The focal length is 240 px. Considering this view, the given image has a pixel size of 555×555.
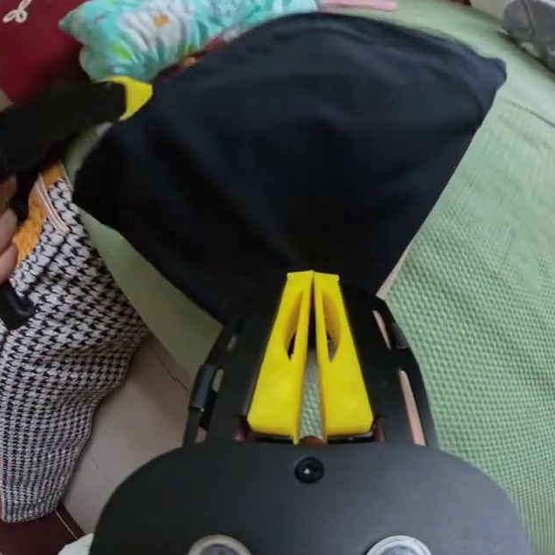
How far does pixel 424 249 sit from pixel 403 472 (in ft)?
0.73

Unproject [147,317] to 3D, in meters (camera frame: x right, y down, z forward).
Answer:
(-0.167, 0.049, 0.289)

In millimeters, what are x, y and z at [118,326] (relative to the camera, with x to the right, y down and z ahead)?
(-390, 113, 526)

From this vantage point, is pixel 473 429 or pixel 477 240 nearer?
pixel 473 429

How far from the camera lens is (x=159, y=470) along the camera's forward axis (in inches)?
1.77

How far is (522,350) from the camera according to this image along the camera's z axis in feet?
0.52

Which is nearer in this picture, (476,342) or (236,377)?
(236,377)

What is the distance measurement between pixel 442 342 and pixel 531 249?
169 mm

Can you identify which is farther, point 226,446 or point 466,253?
point 466,253

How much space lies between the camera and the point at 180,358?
0.857 feet

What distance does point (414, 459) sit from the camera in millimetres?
39

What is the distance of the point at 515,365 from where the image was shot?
154 mm

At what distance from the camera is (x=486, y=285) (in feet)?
0.61

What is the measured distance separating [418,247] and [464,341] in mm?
104

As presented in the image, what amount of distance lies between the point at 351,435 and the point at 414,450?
0.02m

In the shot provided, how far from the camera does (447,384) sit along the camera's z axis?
0.17 metres

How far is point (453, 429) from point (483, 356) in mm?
76

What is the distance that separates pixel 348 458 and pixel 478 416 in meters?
0.22

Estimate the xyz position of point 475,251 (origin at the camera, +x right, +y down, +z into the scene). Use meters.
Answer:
(0.203, -0.029, 0.196)

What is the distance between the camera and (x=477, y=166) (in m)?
0.22

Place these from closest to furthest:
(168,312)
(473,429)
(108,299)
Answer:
(473,429)
(168,312)
(108,299)

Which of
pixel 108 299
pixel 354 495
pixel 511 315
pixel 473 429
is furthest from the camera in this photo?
pixel 108 299

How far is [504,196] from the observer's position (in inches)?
7.84
